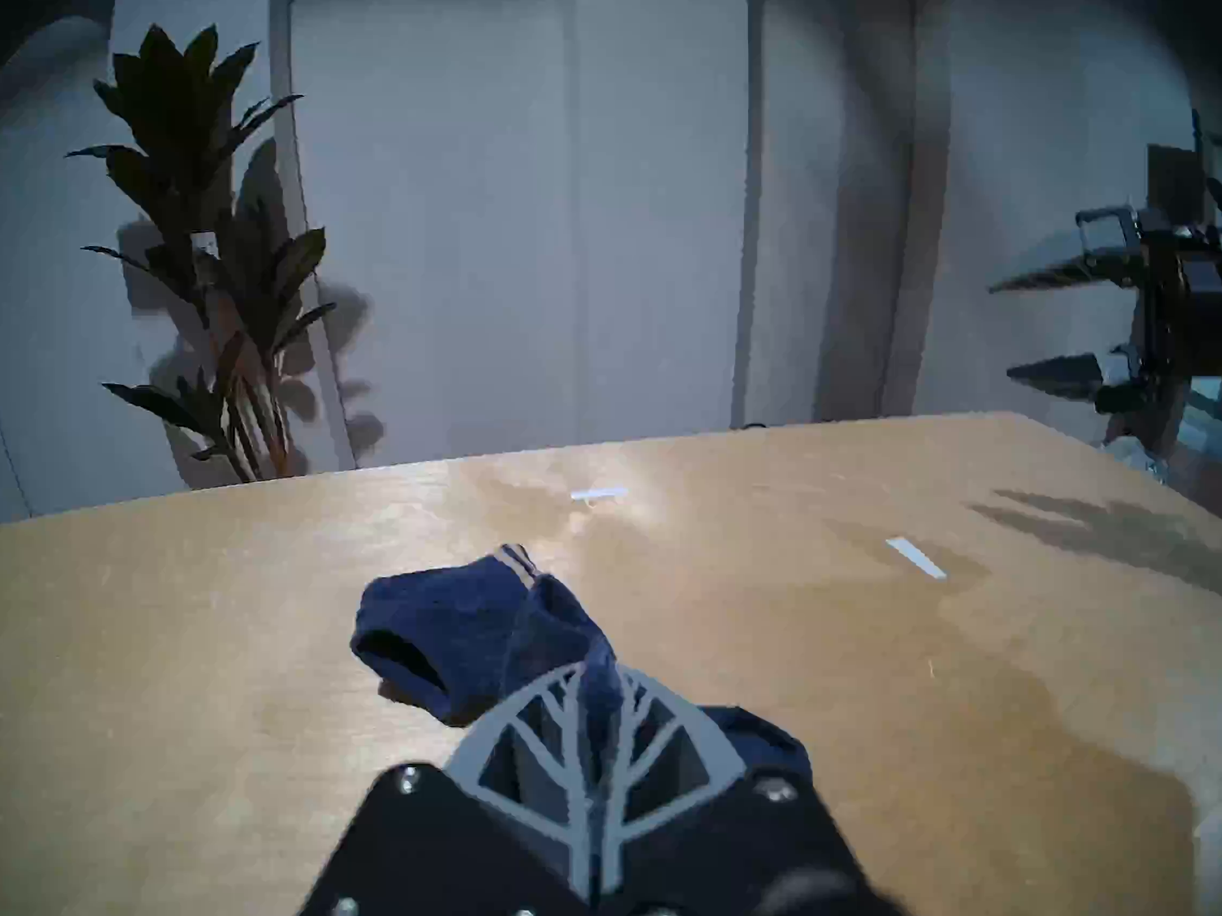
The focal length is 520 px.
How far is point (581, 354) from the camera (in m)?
1.672
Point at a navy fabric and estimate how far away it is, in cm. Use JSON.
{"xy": [454, 640], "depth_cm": 22.0}
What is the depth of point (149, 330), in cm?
125.9
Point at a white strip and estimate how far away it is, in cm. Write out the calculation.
Position in the image: (903, 547)
Edge pixels: (892, 538), (945, 578)
Size in the image = √((945 - 892)² + (578 - 538)²) = 66 px
Real size ≈ 4.2 cm
Distance from the camera = focal length × real size / size in the image = 520 × 4.2 / 66 = 33.1 cm
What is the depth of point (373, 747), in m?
0.202
